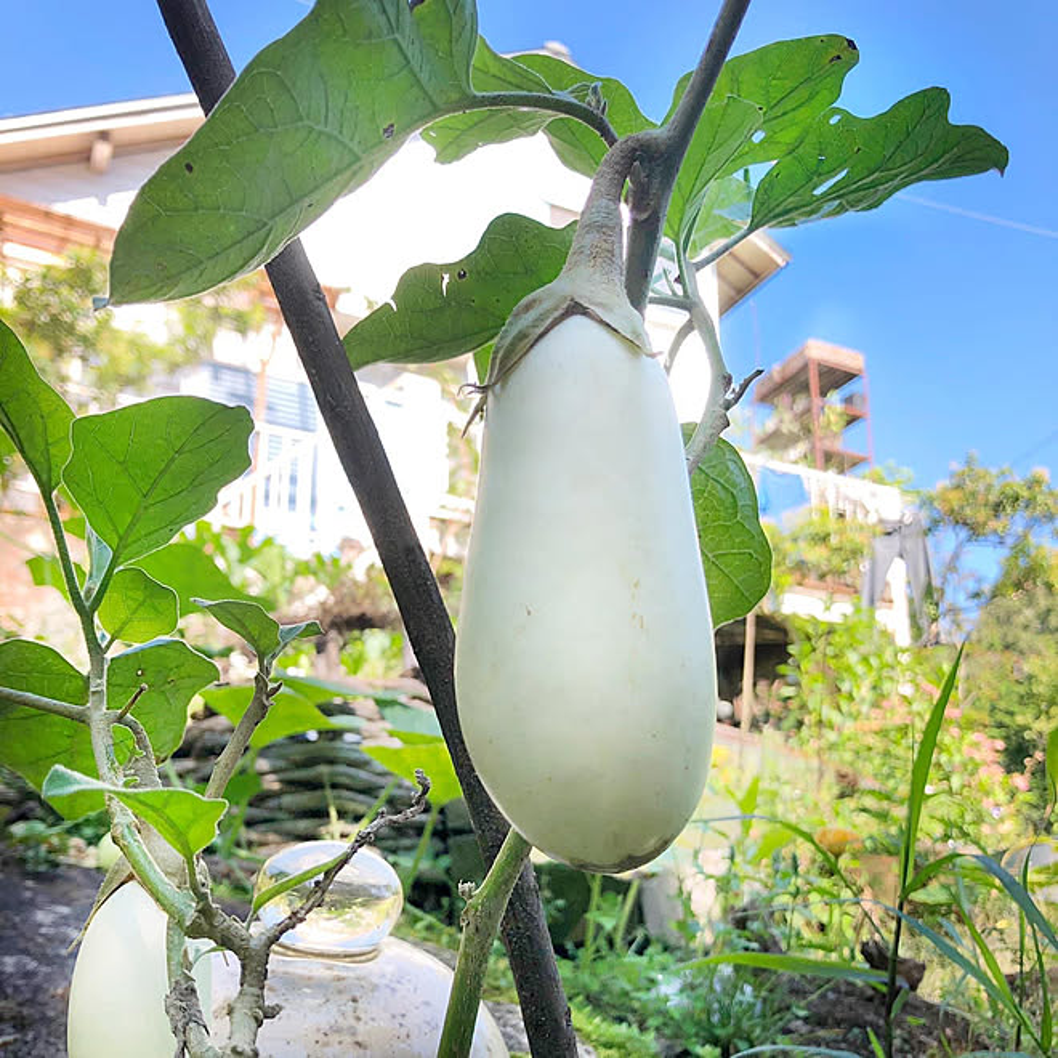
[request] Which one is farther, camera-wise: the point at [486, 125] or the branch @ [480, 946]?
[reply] The more distant is the point at [486, 125].
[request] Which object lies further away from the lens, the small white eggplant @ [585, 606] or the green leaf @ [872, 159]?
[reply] The green leaf is the farther one.
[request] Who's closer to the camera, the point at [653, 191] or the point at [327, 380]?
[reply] The point at [653, 191], it seems.
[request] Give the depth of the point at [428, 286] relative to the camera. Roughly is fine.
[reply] Roughly 58 centimetres from the viewpoint.
